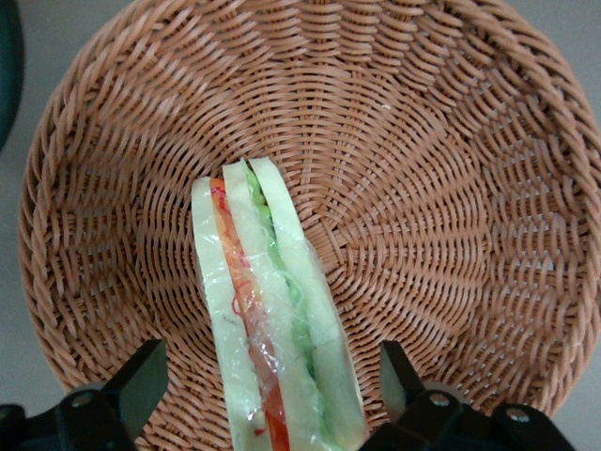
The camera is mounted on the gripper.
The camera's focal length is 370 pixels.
> How far away does the sandwich at (x=272, y=324) sit from the point where this was shot?
Approximately 0.141m.
> Compute the up-down displacement of the sandwich at (x=272, y=324) from the gripper's pointing axis in the tool frame.
Jog 0.020m up.
